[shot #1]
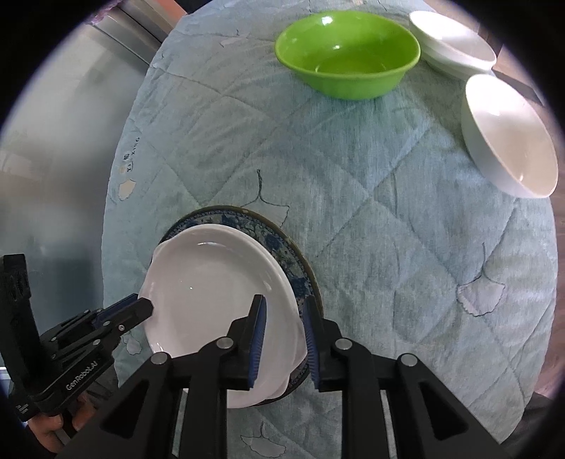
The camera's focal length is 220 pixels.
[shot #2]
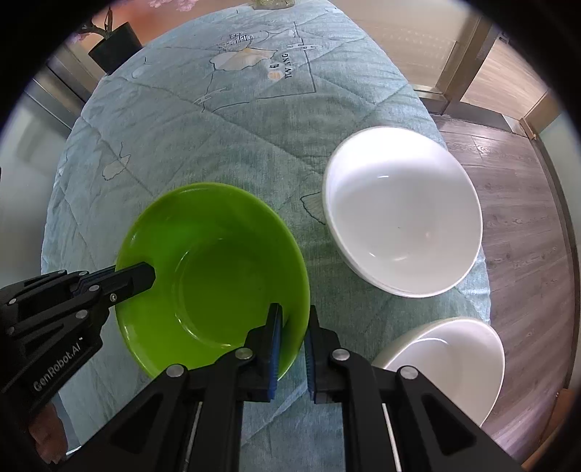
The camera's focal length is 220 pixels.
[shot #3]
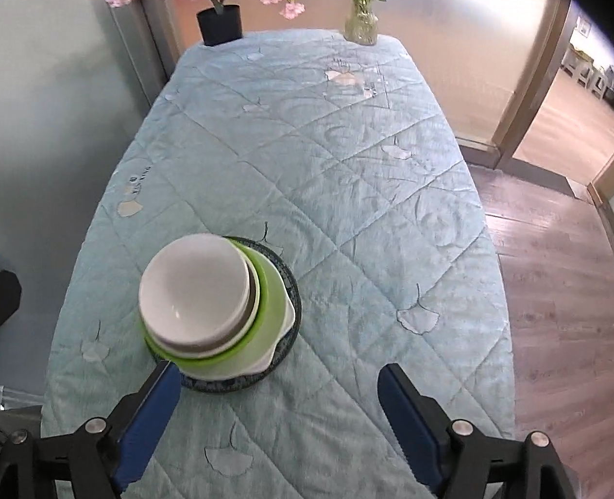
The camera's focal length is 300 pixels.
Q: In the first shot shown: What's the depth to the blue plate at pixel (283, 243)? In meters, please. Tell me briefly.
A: Roughly 0.148 m.
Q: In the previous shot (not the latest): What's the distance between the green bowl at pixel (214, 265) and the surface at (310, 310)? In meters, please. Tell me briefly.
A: About 0.080 m apart.
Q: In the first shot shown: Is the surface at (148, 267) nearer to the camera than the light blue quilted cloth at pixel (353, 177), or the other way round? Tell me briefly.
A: It looks like the light blue quilted cloth at pixel (353, 177) is nearer.
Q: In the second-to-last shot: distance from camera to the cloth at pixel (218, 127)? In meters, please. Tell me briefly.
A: 0.183 m or so.
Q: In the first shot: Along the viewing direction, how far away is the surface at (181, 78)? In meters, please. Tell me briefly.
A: About 0.236 m from the camera.
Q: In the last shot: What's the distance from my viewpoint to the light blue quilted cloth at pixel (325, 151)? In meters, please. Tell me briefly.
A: Its depth is about 0.437 m.
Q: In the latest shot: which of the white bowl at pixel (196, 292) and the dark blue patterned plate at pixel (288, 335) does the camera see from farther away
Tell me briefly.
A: The dark blue patterned plate is deeper.
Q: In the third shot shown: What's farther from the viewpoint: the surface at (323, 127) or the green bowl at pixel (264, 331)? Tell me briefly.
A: Probably the surface at (323, 127).
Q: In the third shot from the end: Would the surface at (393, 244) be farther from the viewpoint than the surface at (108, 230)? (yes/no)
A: no
